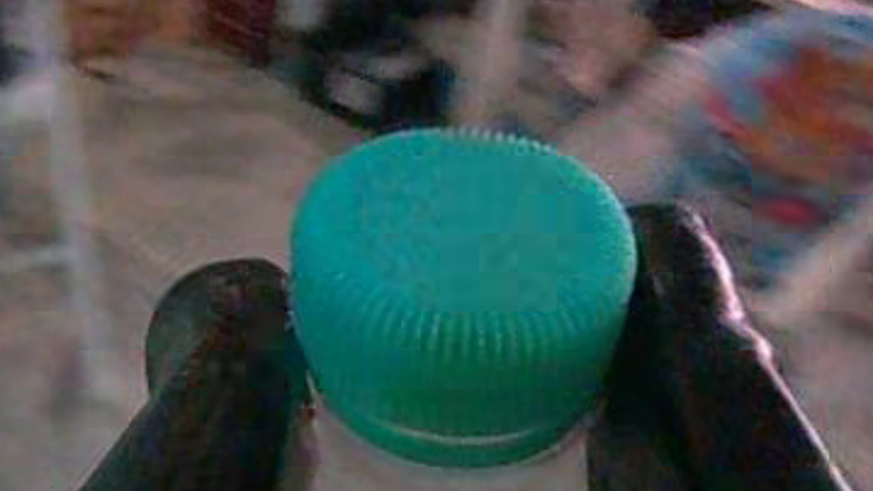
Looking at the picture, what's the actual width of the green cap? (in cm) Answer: 2.7 centimeters.
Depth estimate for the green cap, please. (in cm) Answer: 7.6 centimeters.
